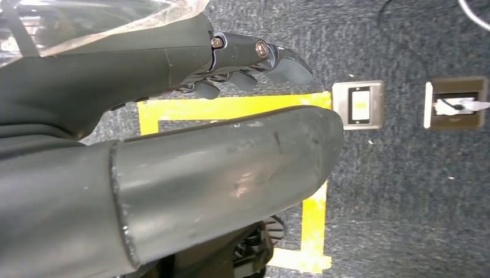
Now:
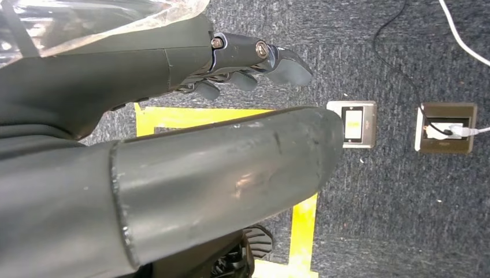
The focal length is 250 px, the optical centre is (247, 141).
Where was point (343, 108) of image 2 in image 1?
[350, 89]
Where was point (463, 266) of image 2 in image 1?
[476, 241]
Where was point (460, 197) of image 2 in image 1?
[472, 173]
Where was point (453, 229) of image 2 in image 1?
[466, 205]
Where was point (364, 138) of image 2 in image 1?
[372, 119]
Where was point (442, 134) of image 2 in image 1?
[453, 109]
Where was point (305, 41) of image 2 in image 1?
[307, 23]
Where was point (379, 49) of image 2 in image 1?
[385, 26]
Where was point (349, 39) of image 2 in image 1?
[353, 17]
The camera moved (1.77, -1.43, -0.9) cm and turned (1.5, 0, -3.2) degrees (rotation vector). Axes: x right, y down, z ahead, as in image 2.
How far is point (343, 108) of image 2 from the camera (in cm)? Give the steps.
Same point in image 1: (350, 89)
Lens distortion: small
Without the rotation = (350, 89) rotated by (-1.5, 0, 3.2) degrees = (352, 102)
Disparity in x = 352 - 343 = 9 px, too small to triangulate
Depth by eye ≈ 63.9 cm
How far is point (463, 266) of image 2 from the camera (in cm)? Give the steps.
Same point in image 1: (476, 241)
Lens distortion: small
Without the rotation = (476, 241) rotated by (-1.5, 0, 3.2) degrees = (472, 262)
Disparity in x = 472 - 463 = 9 px, too small to triangulate
Depth by eye ≈ 62.7 cm
